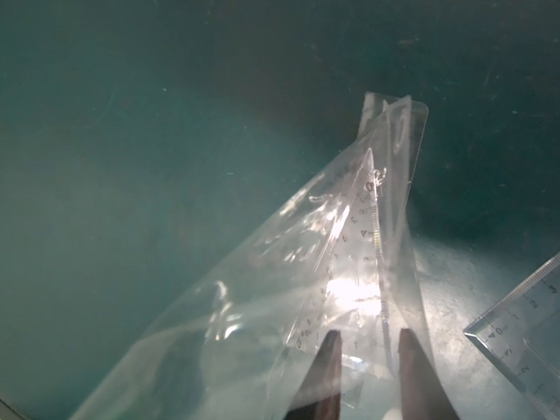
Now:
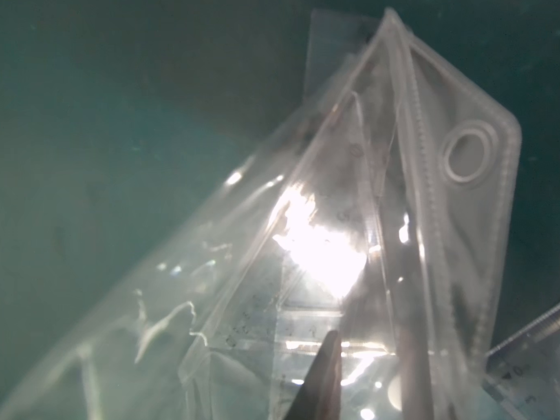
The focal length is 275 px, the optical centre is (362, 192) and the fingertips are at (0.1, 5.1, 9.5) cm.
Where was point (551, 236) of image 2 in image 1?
[515, 234]
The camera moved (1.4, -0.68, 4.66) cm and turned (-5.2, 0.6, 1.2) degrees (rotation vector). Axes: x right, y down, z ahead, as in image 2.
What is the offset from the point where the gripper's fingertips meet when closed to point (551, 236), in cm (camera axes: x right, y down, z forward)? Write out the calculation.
Same point in image 1: (515, 234)
Lens distortion: small
With the camera's turn undone = (515, 234) rotated by (5.2, -0.6, -1.2) degrees = (510, 205)
Shift in x = 510 - 551 = -41 px
Pixels from centre = 510 - 362 = 148 px
Depth = (focal length * move right - pixels from centre * move ahead) / shift = (275 * 1.4 - 148 * 4.66) / (-41) = (385 - 689.68) / (-41) = -304.68 / (-41) = 7.4 cm
Right of the camera = (x - centre x) * depth / focal length = (551 - 362) * 7.4 / 275 = 5.1 cm
Down from the camera = (y - centre y) * depth / focal length = (236 - 192) * 7.4 / 275 = 1.2 cm
Offset = (right, down, depth) - fingertips = (5.1, 1.2, 7.4) - (0.1, 5.1, 9.5) = (5.0, -3.9, -2.1) cm
Would closing now pinch that exact spot? no
